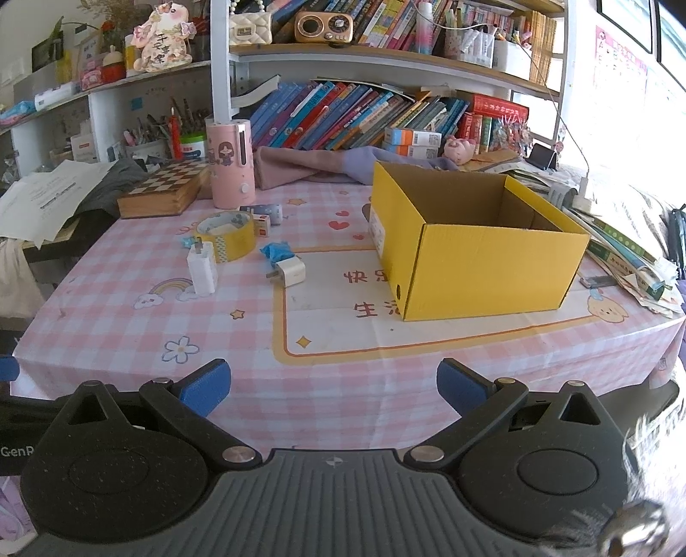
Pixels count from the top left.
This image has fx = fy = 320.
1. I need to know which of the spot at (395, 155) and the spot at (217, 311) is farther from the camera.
the spot at (395, 155)
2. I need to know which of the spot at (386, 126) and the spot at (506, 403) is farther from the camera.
the spot at (386, 126)
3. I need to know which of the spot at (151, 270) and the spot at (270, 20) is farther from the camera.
the spot at (270, 20)
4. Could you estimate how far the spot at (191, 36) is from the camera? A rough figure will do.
about 54 centimetres
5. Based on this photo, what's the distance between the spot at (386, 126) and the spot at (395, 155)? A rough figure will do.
about 11 centimetres
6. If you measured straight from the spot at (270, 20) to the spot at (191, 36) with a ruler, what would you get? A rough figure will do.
about 20 centimetres
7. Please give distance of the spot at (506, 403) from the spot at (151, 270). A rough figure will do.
about 45 centimetres
